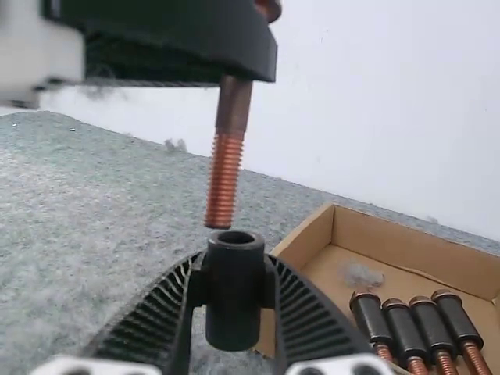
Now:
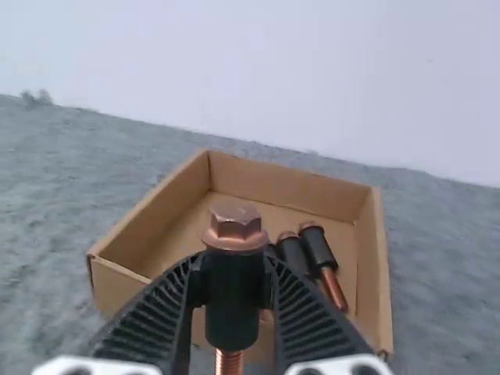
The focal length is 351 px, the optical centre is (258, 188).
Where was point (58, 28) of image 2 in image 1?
[205, 90]
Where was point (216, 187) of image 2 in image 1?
[338, 241]
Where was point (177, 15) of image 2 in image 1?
[310, 82]
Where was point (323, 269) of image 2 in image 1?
[467, 344]
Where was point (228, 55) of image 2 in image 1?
[353, 119]
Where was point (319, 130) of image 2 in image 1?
[443, 198]
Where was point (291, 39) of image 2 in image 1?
[421, 107]
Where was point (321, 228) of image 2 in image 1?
[458, 298]
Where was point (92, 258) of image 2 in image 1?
hidden
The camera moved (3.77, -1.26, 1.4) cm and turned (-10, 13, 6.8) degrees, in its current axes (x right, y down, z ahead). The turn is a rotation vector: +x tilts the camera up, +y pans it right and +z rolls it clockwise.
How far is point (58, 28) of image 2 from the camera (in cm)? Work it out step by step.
Same point in image 1: (205, 90)
Lens distortion: small
Corrected for the turn = (205, 90) rotated by (10, -13, -6.8) degrees = (95, 23)
Shift in x = 95 − 58 = 37 px
Pixels from centre = 95 − 258 = -163 px
Depth = (focal length × move right − pixels from centre × move ahead) / shift = (351 × 3.77 − (-163) × 1.4) / 37 = (1323.27 − (-228.2)) / 37 = 1551.47 / 37 = 41.9 cm
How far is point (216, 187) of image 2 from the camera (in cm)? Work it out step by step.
Same point in image 1: (338, 241)
Lens distortion: small
Corrected for the turn = (338, 241) rotated by (10, -13, -6.8) degrees = (259, 174)
Shift in x = 259 − 216 = 43 px
Pixels from centre = 259 − 258 = 1 px
Depth = (focal length × move right − pixels from centre × move ahead) / shift = (351 × 3.77 − 1 × 1.4) / 43 = (1323.27 − 1.4) / 43 = 1321.87 / 43 = 30.7 cm
